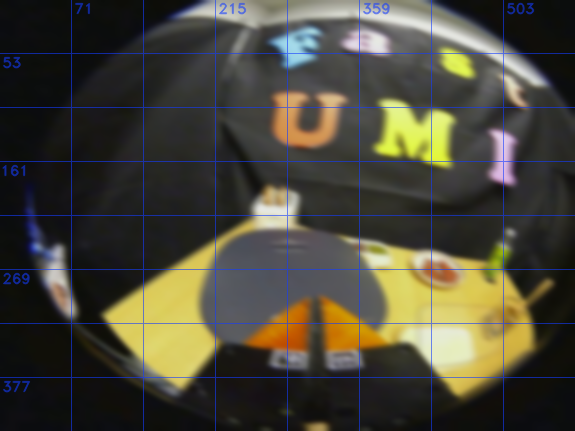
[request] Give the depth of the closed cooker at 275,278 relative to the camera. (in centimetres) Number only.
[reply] 19.7
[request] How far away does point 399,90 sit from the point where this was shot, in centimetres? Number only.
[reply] 54.9
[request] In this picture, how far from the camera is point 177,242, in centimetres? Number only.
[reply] 80.6
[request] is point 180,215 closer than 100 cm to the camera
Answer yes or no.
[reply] yes
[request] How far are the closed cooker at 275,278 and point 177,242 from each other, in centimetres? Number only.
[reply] 80.6
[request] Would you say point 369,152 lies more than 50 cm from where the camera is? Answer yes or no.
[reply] yes
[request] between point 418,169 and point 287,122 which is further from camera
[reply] point 287,122
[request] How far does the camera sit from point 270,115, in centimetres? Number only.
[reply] 75.8
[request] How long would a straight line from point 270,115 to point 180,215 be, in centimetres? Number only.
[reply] 65.6
